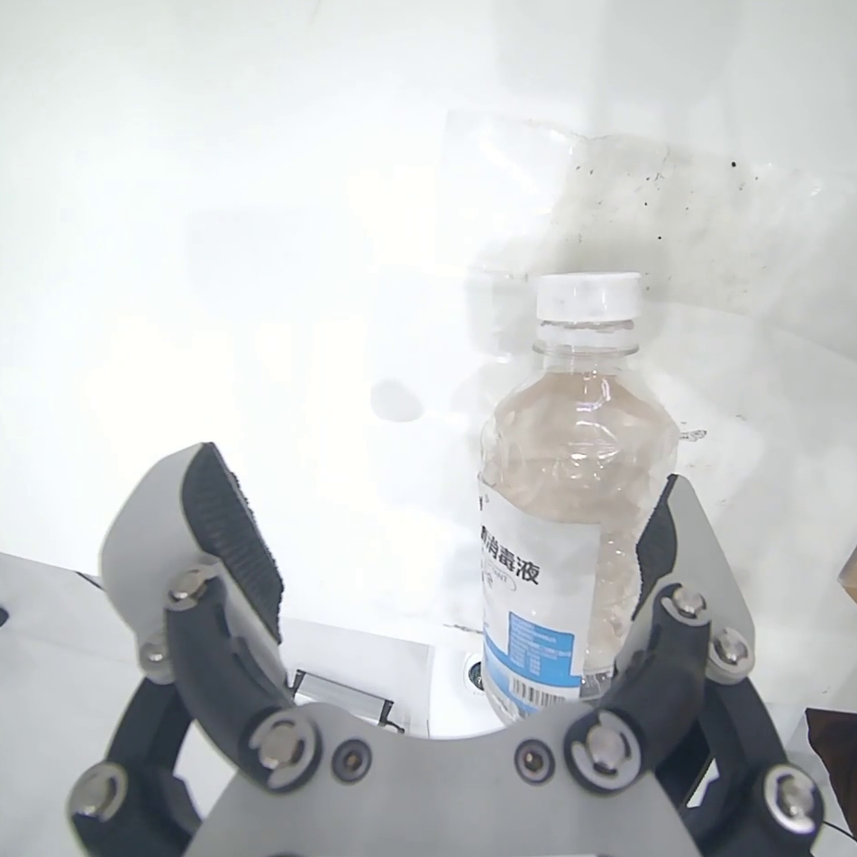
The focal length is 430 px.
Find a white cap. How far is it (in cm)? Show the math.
Pixel: (582, 296)
Endpoints: (537, 297), (641, 297)
Apparent size = 641 - 537 = 104 px
Physical size ≈ 2.8 cm
Depth = focal length * physical size / apparent size = 430 * 2.8 / 104 = 11.6 cm
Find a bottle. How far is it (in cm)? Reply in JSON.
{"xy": [578, 451], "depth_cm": 12.0}
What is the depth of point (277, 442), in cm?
19.7
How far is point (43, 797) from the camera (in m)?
1.755
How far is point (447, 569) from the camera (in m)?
0.217
